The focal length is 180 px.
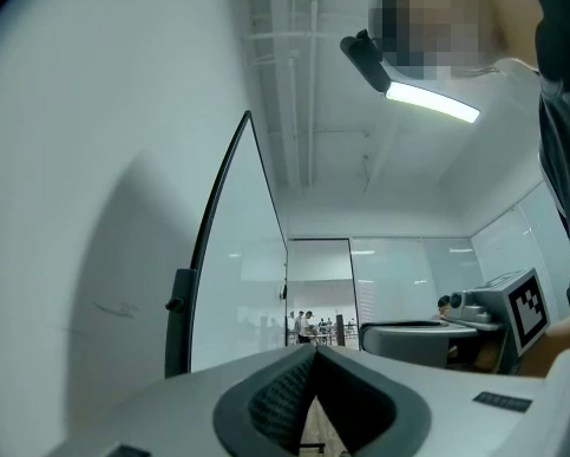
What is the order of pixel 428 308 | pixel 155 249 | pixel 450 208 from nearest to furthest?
pixel 155 249 → pixel 428 308 → pixel 450 208

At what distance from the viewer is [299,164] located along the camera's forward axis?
8.899ft

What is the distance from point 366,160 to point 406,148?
2.210ft

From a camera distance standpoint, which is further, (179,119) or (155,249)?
(179,119)

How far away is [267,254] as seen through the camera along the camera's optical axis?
0.830m

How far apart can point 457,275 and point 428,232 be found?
33.76 inches

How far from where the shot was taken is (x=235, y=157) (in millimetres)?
478

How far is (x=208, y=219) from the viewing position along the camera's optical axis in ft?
1.130

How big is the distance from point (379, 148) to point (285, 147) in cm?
141.2

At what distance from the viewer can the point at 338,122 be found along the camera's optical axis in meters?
2.190

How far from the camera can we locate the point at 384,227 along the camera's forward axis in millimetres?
2481

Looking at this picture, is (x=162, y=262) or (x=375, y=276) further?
(x=375, y=276)

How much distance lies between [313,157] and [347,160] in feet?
1.783

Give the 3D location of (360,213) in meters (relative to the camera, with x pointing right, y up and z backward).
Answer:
(1.177, 0.268, -2.654)

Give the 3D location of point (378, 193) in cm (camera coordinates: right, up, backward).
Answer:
(157.1, 65.5, -280.3)

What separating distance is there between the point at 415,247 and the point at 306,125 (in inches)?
92.56

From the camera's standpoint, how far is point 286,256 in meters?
1.468

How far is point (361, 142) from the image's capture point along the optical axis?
2388 millimetres

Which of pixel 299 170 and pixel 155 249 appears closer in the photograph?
pixel 155 249

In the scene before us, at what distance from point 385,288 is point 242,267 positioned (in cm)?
221.4

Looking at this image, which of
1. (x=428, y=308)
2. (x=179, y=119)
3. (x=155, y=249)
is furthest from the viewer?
(x=428, y=308)

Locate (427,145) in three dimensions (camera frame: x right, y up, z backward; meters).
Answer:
(2.157, 1.410, -2.193)

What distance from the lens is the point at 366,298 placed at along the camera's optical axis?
2.017 metres
